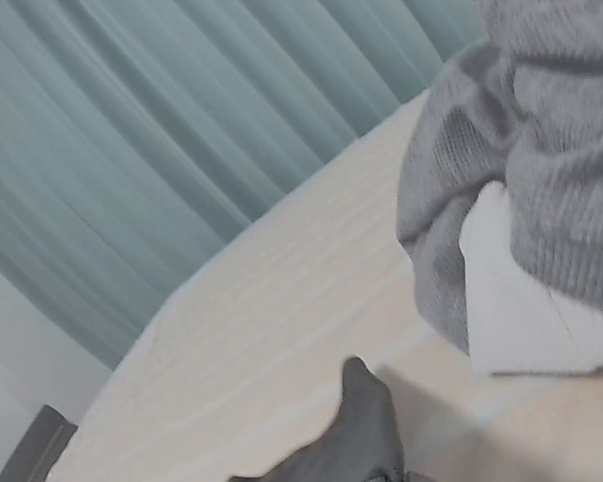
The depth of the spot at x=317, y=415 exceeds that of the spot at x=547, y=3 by 114 mm.
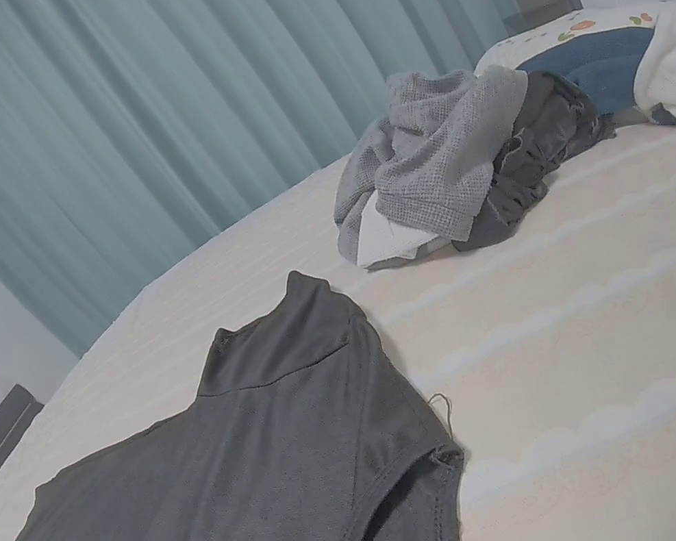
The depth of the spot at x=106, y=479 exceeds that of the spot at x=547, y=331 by 109 mm.
